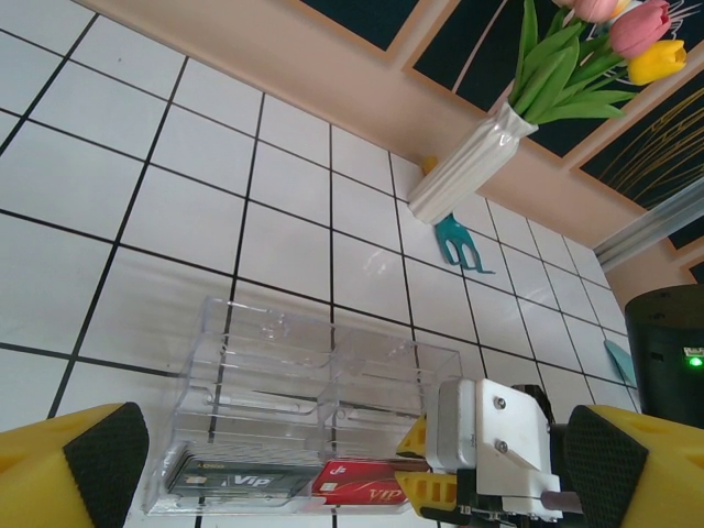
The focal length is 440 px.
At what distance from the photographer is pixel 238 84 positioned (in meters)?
0.551

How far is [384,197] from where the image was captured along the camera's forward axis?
1.917 ft

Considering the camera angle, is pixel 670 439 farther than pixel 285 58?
No

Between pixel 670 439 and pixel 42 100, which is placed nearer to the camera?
pixel 670 439

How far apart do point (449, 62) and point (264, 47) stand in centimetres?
24.4

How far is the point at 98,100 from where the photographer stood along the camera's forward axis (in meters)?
0.420

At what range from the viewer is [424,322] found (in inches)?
19.27

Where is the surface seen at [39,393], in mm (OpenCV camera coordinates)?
(-194, 79, 269)

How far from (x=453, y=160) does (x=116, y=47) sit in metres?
0.405

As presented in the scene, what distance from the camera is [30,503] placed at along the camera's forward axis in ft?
0.208

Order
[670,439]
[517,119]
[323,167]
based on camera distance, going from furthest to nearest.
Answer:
[323,167], [517,119], [670,439]

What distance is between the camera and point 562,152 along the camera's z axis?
2.299 ft

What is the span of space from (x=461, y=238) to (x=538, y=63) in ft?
0.806

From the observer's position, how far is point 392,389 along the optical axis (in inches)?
16.35

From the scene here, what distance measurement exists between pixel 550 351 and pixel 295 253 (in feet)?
1.257

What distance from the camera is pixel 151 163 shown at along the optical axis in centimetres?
41.2

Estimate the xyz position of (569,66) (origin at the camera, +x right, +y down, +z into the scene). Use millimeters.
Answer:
(208, -190, 409)

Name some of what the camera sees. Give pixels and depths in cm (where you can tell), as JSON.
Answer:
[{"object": "clear plastic box", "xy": [320, 375]}, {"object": "dark grey cards", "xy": [237, 479], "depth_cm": 27.2}]
